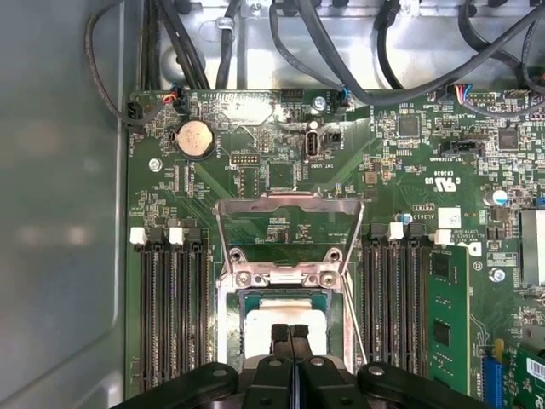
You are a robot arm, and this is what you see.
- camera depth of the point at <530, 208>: 19 centimeters
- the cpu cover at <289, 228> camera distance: 19 centimeters
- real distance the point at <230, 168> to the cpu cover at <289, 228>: 5 centimeters
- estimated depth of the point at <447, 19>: 21 centimeters
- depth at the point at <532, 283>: 18 centimeters
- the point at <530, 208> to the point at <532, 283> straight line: 4 centimeters
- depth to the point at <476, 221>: 19 centimeters
